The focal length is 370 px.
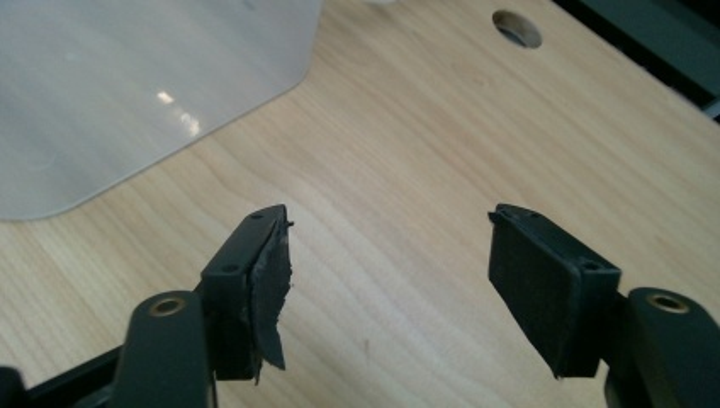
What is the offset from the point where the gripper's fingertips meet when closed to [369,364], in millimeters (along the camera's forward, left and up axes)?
(42, 4, -58)

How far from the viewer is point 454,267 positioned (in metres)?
0.19

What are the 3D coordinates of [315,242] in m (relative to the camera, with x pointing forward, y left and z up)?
(0.173, 0.020, -0.017)

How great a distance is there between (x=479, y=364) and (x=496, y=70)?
0.21 metres

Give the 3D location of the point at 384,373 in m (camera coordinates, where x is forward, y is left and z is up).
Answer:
(0.154, -0.011, -0.070)

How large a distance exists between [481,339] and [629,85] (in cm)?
29.1

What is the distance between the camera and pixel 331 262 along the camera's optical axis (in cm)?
17.0

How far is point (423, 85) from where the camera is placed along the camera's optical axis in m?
0.25

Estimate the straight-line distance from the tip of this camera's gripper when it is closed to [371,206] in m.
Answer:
0.08

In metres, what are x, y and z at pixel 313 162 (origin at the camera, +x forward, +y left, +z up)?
(0.194, 0.024, 0.022)

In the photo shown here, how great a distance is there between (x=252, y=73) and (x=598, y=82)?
29.4 centimetres

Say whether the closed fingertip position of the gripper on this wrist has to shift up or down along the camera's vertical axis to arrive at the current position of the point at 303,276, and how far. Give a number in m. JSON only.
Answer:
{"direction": "down", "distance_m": 0.023}

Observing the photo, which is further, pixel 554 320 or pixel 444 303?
pixel 444 303

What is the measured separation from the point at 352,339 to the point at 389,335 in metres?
0.02

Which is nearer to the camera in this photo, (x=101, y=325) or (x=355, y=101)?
(x=101, y=325)

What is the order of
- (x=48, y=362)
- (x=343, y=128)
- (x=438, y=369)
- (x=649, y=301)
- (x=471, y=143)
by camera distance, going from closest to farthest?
(x=649, y=301) < (x=48, y=362) < (x=438, y=369) < (x=343, y=128) < (x=471, y=143)

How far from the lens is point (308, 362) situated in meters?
0.15

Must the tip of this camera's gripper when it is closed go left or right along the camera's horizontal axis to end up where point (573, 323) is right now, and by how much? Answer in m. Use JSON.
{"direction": "right", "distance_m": 0.032}

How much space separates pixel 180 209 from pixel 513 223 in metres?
0.14

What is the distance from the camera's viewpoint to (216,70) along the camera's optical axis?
6.26 inches

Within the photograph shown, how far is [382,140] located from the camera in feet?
0.70

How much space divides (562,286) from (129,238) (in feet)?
0.51

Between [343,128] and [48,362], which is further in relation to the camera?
[343,128]

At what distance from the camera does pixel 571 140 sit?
0.26 m

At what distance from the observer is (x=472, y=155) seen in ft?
0.75

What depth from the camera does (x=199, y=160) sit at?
0.578 feet

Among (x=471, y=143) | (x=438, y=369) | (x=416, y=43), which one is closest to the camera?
(x=438, y=369)
